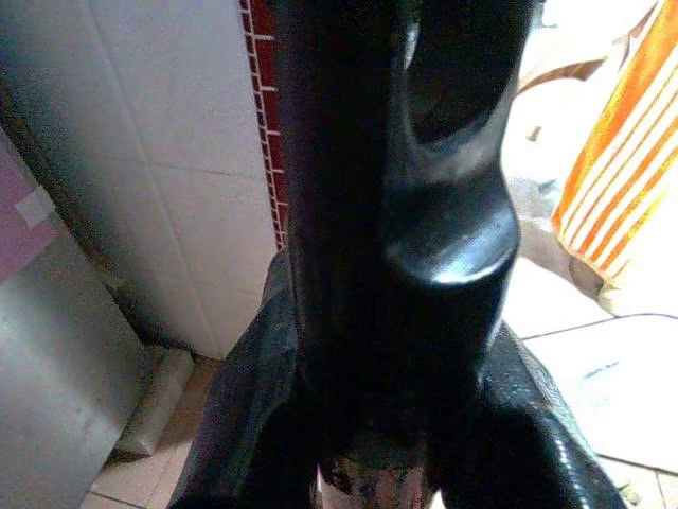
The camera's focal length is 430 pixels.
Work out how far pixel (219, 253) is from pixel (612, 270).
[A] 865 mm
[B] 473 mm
A
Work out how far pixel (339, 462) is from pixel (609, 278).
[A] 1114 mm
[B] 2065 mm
A
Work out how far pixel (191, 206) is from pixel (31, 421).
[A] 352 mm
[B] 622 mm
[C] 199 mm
A
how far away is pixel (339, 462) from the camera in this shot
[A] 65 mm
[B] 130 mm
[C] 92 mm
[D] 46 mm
A
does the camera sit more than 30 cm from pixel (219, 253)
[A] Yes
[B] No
A
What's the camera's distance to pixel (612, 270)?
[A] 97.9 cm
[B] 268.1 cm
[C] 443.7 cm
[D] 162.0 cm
A
